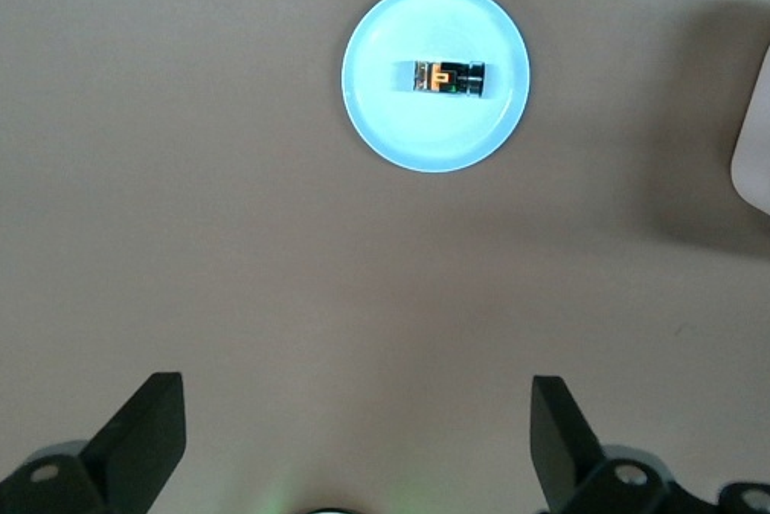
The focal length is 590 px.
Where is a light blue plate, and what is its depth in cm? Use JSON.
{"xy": [429, 22], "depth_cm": 58.6}
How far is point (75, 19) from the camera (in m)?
0.595
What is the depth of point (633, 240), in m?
0.639
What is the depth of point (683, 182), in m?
0.624
